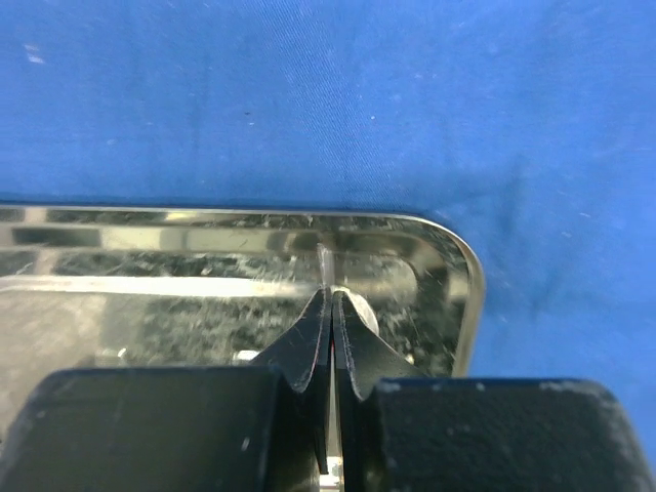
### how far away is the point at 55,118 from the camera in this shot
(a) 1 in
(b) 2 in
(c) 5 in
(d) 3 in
c

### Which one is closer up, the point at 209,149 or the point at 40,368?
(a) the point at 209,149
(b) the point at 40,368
a

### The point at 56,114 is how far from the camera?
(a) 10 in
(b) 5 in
b

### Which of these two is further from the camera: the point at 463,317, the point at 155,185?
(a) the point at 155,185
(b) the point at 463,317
b

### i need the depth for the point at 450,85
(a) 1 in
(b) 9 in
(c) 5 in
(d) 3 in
c

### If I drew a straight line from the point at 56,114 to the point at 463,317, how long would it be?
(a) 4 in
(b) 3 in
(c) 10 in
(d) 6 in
d

